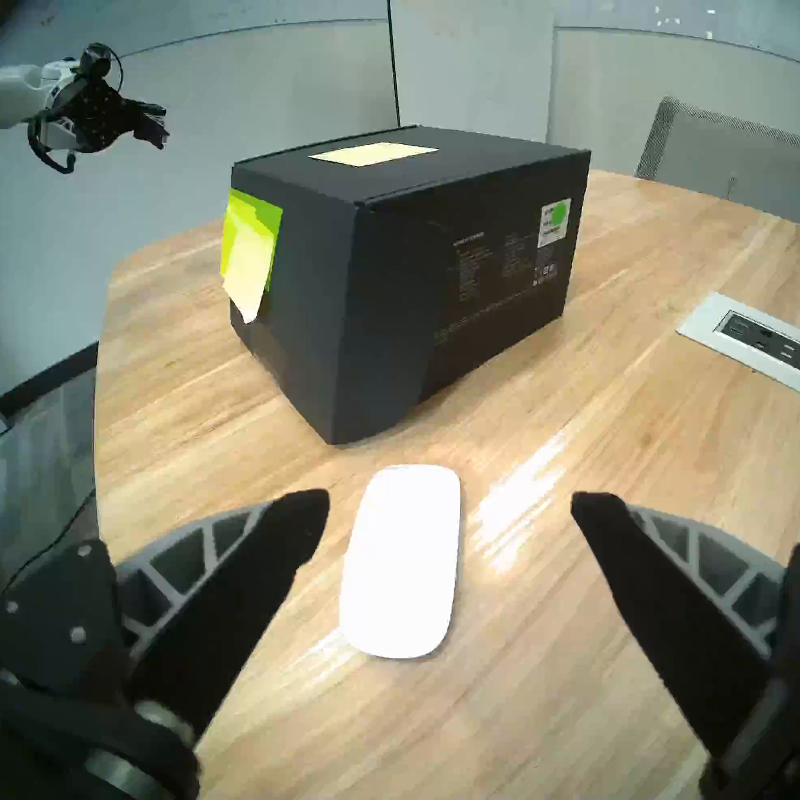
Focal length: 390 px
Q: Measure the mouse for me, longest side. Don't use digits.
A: One hundred ten millimetres
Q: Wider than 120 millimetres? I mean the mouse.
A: No
